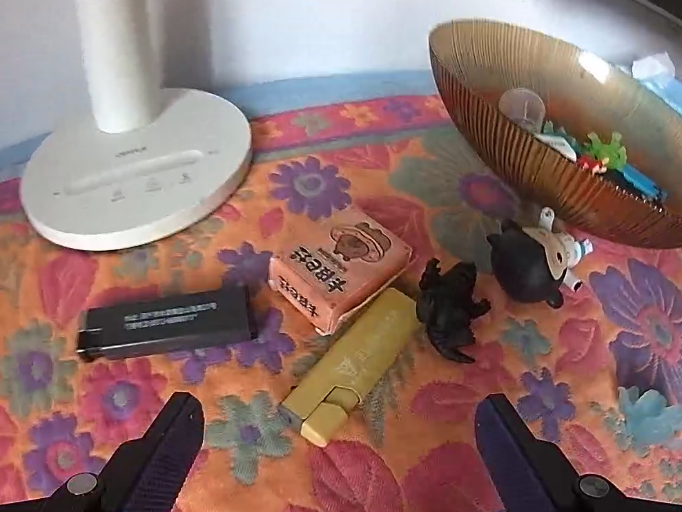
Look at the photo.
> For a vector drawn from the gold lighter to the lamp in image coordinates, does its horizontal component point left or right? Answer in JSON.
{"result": "left"}
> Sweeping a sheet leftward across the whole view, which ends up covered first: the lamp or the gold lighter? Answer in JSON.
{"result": "the gold lighter"}
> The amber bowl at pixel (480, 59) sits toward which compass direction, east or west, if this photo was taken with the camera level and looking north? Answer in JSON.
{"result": "east"}
